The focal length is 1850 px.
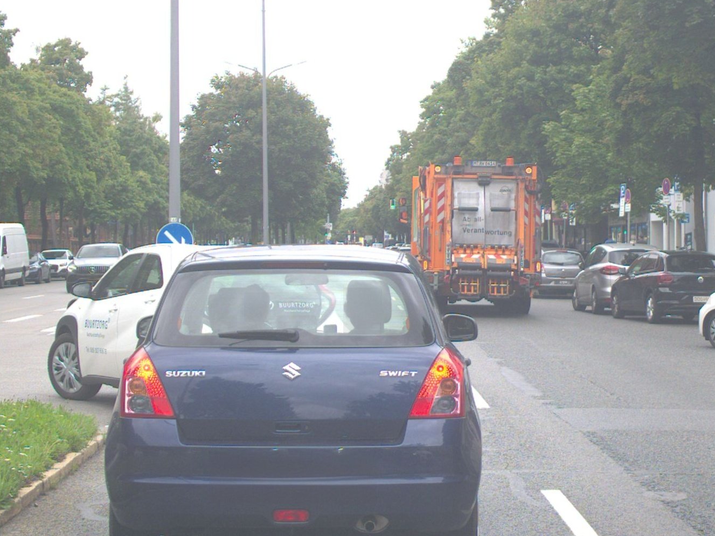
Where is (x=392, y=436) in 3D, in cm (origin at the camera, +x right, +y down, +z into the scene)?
(15, 72, 794)

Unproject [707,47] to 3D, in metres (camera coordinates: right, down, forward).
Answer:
(6.82, -4.28, 35.88)

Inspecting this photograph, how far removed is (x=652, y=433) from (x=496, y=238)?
23114mm

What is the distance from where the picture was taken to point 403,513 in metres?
7.86

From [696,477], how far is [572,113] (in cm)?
5022

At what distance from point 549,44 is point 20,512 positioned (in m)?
53.1

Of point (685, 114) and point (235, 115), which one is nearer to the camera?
point (685, 114)

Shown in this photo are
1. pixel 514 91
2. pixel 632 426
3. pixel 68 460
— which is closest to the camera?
pixel 68 460

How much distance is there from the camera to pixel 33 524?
32.8 feet

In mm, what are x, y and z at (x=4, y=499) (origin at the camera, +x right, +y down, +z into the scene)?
(-1848, 1204, 9700)

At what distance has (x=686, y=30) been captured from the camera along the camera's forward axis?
35.9 metres

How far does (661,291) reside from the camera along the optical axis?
1431 inches

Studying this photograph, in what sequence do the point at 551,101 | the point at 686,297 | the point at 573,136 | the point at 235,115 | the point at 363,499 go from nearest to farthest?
the point at 363,499
the point at 686,297
the point at 573,136
the point at 551,101
the point at 235,115

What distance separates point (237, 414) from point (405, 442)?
28.8 inches

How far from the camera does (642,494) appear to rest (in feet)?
37.5

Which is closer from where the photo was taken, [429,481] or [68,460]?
[429,481]

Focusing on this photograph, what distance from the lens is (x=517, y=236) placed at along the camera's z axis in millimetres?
37983

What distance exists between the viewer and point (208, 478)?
7.88 metres

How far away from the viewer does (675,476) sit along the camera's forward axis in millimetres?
12346

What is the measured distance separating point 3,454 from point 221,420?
122 inches

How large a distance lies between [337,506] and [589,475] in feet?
15.6

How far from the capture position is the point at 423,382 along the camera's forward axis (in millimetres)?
7944
